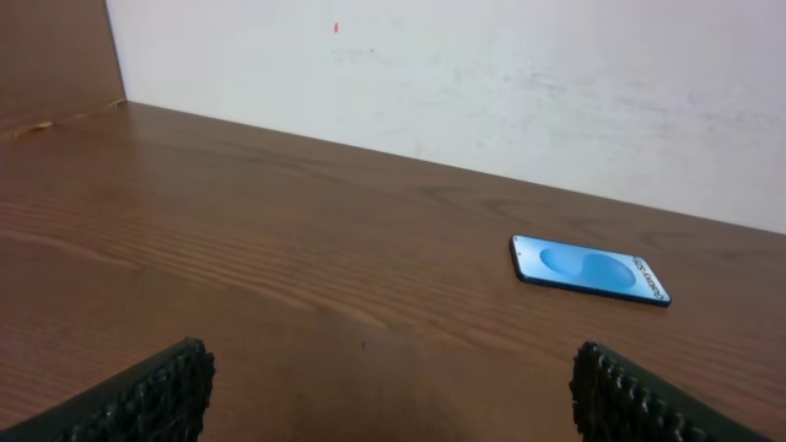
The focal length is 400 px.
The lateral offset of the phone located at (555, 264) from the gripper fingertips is 0.164 m right.
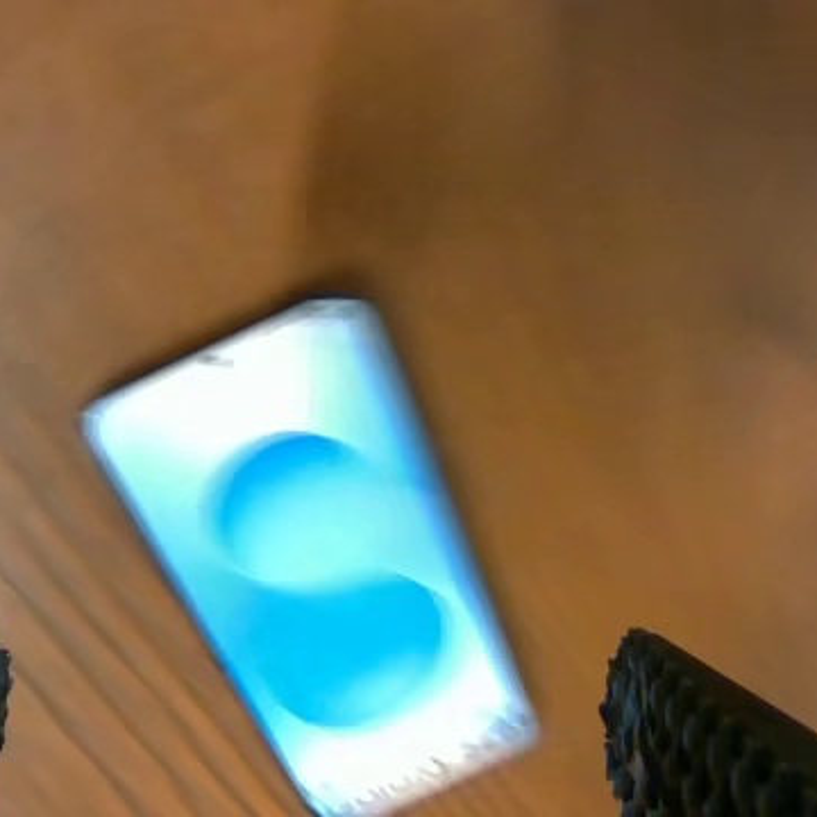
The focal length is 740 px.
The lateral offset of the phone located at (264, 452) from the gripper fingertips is 0.011 m left.
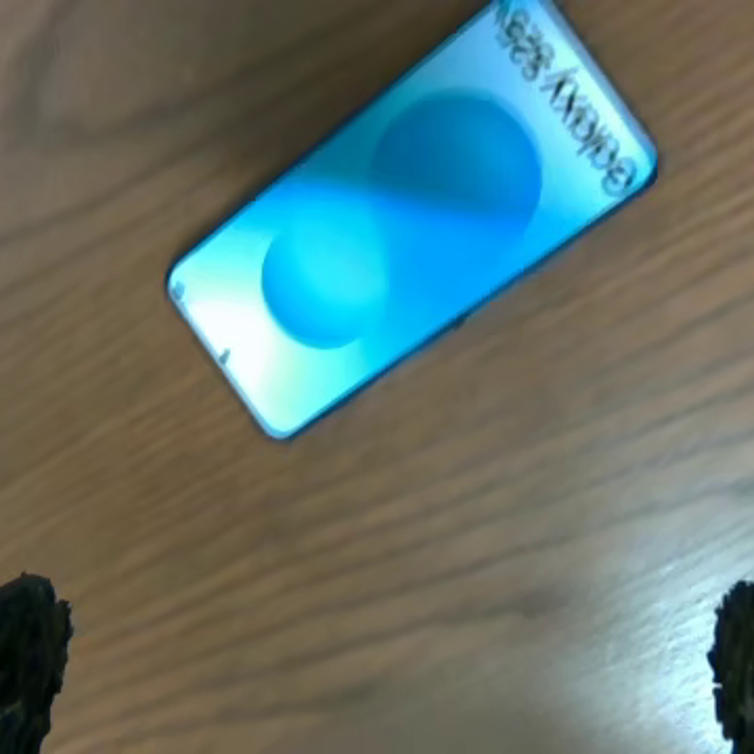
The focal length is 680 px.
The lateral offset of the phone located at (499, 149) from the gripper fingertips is 0.032 m right.
